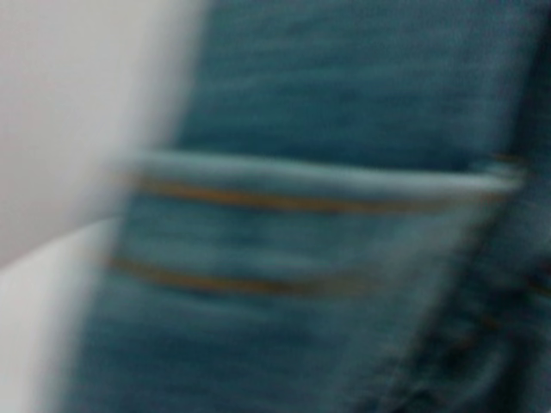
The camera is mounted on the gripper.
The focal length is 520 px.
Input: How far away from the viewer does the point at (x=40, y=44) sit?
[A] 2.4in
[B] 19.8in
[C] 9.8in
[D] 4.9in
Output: B
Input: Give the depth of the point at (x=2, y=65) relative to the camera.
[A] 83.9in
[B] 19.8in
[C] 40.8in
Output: B
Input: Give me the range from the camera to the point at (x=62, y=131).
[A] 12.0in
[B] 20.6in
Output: B
